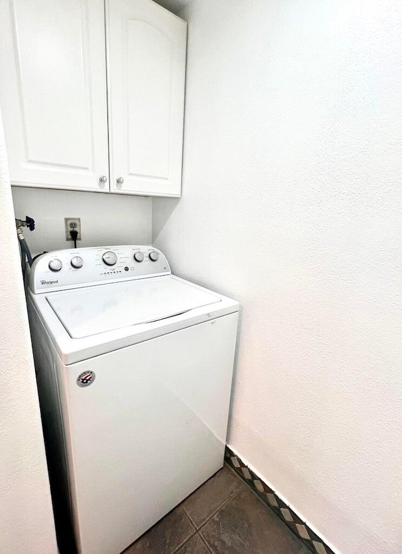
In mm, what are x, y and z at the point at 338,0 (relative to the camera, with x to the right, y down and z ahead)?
(407, -815, 783)

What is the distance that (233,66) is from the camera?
43.3 inches

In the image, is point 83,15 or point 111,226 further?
point 111,226

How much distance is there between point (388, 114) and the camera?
73 centimetres

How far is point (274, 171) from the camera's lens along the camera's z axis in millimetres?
1020

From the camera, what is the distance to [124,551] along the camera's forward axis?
1047mm

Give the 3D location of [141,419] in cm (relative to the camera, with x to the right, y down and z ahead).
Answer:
(-21, 50, 93)

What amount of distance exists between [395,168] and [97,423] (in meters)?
1.14

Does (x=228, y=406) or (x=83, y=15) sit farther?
(x=228, y=406)

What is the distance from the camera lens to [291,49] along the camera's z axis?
0.91 metres

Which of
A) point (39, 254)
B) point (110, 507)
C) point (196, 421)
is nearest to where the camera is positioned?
point (110, 507)

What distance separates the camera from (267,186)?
105 centimetres

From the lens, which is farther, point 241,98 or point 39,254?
point 39,254

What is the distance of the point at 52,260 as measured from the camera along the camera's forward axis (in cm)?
118

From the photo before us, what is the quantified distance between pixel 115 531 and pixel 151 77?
186 centimetres

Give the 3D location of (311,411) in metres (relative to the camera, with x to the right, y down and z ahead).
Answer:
(0.42, 0.52, 1.02)

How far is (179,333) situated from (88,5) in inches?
49.9

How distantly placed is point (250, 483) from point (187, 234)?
1.30m

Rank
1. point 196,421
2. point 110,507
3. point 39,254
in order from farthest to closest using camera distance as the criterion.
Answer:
point 39,254 > point 196,421 > point 110,507

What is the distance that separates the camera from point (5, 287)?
57 centimetres

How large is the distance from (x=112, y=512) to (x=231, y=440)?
0.66m

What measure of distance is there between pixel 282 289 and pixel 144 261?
772 millimetres

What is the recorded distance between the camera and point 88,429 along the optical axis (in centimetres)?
80
